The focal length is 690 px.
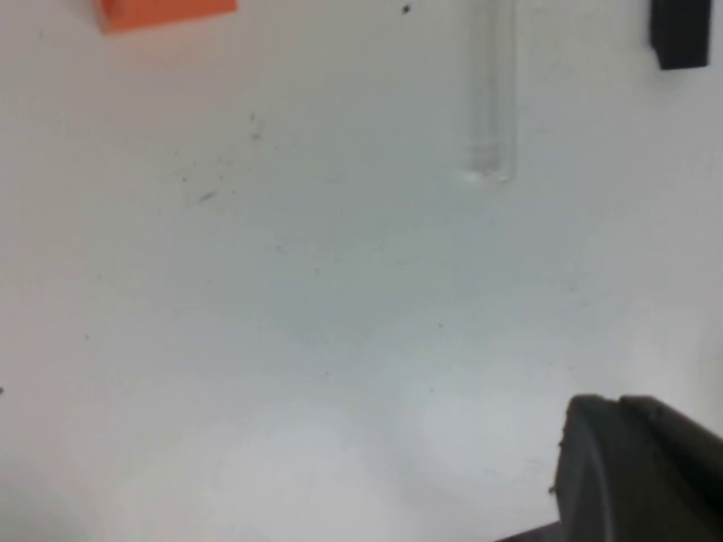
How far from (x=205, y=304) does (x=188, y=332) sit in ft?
0.04

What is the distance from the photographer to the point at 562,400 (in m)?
0.30

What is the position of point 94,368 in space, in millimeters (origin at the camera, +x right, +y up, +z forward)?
(-91, -32, 235)

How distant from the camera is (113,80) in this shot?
222 millimetres

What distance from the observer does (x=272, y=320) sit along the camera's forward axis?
0.25m

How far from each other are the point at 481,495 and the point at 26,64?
9.34 inches

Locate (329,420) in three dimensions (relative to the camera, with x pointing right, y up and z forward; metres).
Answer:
(-0.013, -0.056, 0.266)

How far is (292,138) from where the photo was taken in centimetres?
24.3

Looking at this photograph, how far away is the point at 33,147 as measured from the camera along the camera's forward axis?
0.22 meters

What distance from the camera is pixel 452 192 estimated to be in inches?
10.40

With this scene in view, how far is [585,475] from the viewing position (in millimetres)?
103

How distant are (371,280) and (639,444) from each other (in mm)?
171

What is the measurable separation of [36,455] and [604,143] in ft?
0.80

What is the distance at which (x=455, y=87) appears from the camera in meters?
0.26

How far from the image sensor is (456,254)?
269 millimetres

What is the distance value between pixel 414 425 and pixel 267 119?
0.434 feet

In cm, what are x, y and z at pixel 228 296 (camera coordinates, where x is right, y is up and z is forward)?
(-4.8, -0.7, 24.6)

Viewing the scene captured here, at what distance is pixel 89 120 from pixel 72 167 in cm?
1.6
